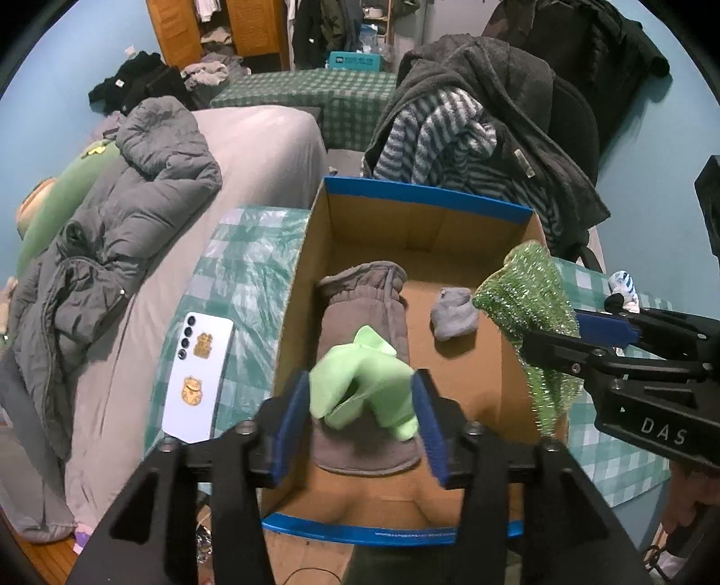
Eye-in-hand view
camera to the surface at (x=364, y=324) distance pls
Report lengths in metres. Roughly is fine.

Roughly 0.25 metres

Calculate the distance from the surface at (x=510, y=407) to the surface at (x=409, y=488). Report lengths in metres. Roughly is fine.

Roughly 0.14 metres

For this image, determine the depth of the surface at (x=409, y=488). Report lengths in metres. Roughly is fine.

Roughly 0.24 metres

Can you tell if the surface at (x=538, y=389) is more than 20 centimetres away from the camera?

Nope

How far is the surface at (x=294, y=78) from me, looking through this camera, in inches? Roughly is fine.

Roughly 48 inches

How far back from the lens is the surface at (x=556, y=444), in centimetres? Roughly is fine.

Roughly 6 centimetres

